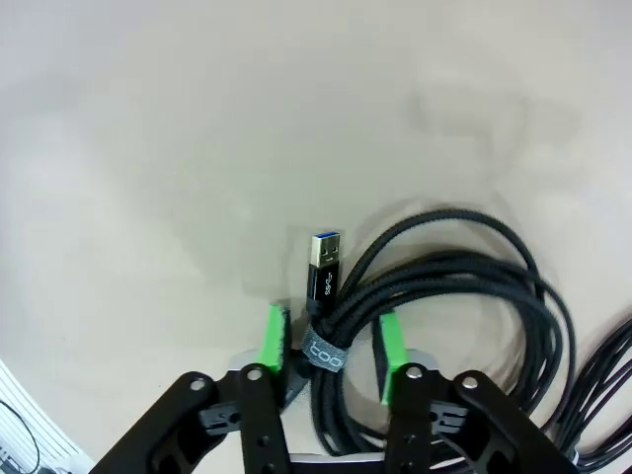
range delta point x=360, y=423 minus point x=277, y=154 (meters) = 0.04
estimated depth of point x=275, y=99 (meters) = 0.13
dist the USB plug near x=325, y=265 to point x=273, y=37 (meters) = 0.09
